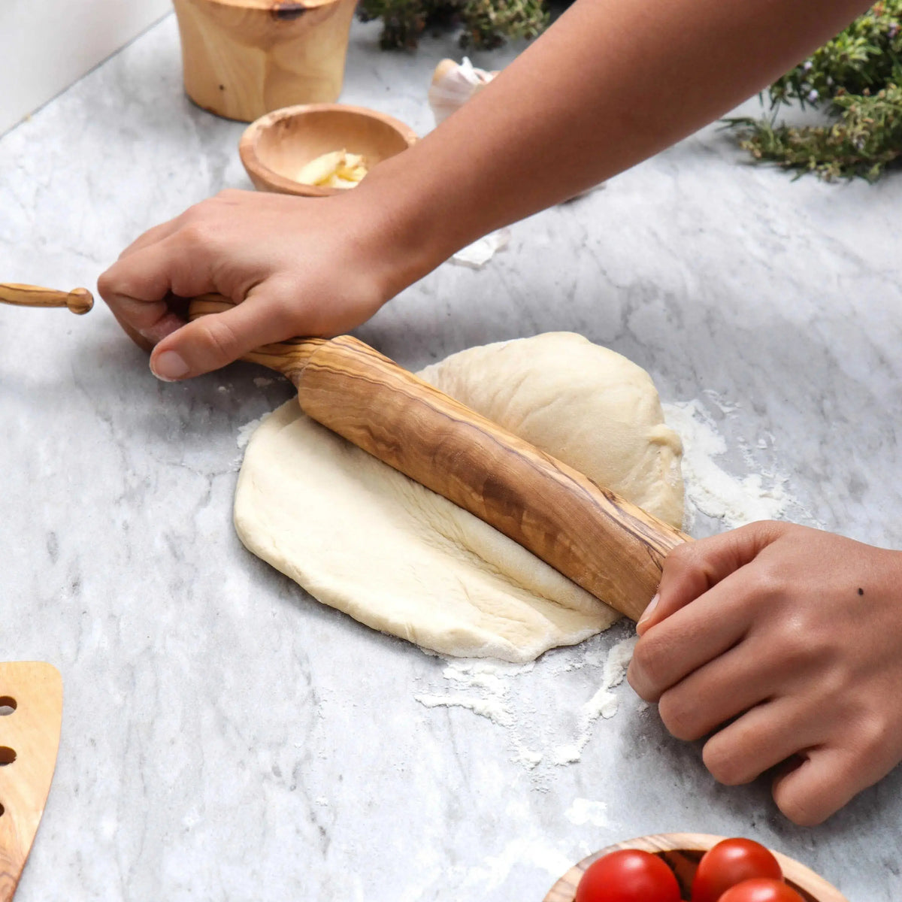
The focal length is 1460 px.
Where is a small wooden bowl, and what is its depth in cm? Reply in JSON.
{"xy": [314, 140], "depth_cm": 96.3}
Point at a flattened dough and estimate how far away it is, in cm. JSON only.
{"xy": [437, 537], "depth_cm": 72.4}
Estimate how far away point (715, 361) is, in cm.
85.7
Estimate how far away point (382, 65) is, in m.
1.174
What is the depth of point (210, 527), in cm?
72.8
